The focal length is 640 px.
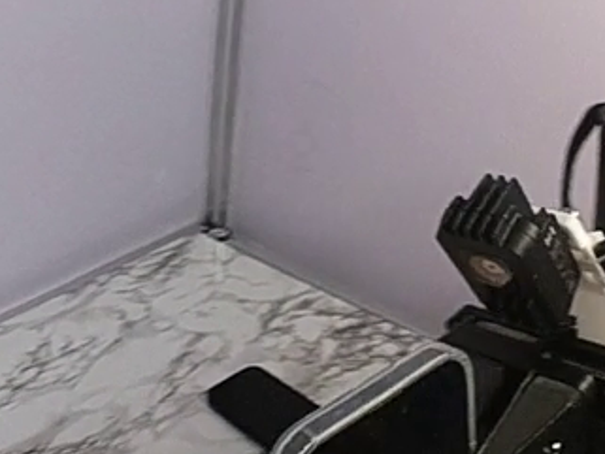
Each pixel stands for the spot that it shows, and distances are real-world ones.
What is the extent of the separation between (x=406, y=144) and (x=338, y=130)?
0.356ft

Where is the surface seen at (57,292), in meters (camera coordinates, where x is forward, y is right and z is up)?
(0.744, -0.301, -0.083)

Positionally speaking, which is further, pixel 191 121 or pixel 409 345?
pixel 191 121

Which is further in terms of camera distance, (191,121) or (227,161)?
(227,161)

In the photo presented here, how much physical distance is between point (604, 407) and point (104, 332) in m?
0.585

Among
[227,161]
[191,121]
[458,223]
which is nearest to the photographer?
[458,223]

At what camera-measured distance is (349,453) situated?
0.183 metres

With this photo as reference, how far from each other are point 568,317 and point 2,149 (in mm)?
611

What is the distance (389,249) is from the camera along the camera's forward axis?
2.896 ft

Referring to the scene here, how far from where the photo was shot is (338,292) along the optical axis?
818 millimetres

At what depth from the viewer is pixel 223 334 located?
718mm

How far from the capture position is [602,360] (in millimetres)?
221

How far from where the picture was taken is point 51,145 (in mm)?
696

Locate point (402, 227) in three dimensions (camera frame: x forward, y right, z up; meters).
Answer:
(0.857, 0.135, 0.000)

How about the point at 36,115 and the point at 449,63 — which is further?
the point at 449,63

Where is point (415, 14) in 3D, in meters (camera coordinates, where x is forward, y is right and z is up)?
(0.748, 0.140, 0.262)

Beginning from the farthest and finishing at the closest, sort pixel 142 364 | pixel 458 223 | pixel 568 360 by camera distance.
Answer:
pixel 142 364
pixel 568 360
pixel 458 223

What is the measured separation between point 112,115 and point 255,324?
30.8 cm

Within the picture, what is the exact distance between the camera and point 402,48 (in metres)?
0.774

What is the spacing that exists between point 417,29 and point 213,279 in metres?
0.408

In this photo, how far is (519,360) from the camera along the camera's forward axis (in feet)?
0.766

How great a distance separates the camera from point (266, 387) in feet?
2.091

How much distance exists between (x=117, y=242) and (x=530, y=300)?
2.265 feet
